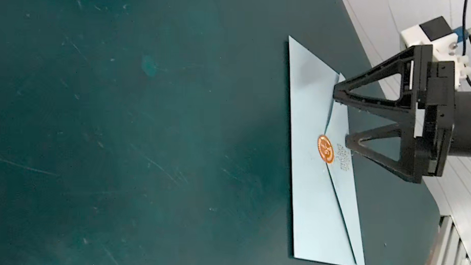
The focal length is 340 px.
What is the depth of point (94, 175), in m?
0.192
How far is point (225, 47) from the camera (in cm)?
30.0
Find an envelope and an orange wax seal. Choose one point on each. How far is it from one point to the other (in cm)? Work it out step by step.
Envelope: pixel (325, 198), depth ≈ 34.3 cm
Orange wax seal: pixel (325, 148), depth ≈ 36.9 cm
Difference in the image plane ≈ 4.6 cm
Depth difference = 36.9 − 34.3 = 2.6 cm
Straight-line distance = √(difference in the image plane² + depth difference²) = √(4.6² + 2.6²) = 5.3 cm
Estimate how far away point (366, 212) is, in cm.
39.3
